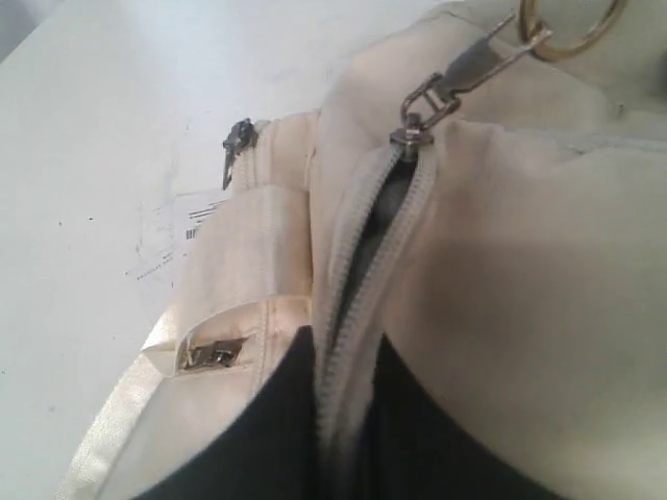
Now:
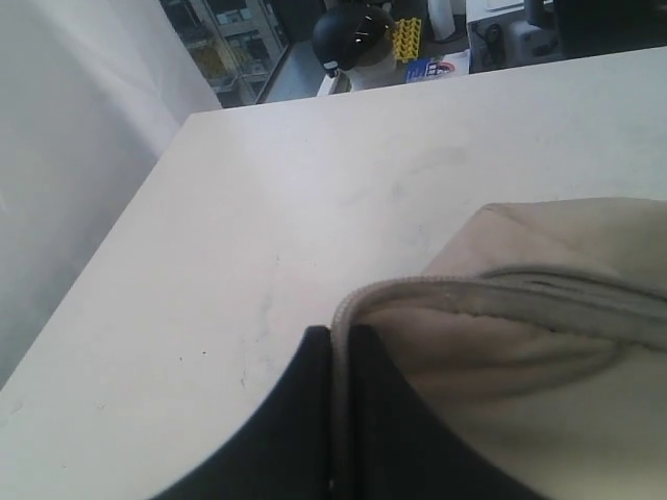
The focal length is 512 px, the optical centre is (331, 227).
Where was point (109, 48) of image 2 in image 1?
out of view
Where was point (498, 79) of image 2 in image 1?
out of view
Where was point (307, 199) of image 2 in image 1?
[224, 71]
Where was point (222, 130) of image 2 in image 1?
out of view
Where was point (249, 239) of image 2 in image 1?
[152, 107]
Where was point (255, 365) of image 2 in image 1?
[155, 232]
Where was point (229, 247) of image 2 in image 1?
[127, 114]
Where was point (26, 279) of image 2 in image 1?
out of view
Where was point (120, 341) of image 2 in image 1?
out of view
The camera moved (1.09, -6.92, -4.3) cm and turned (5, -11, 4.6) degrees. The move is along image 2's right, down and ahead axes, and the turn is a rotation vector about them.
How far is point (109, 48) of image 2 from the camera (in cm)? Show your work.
Match in image 1: out of view, so can't triangulate
Depth ≈ 71.7 cm
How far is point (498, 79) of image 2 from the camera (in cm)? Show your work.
Match in image 1: out of view, so can't triangulate
Depth ≈ 59.0 cm
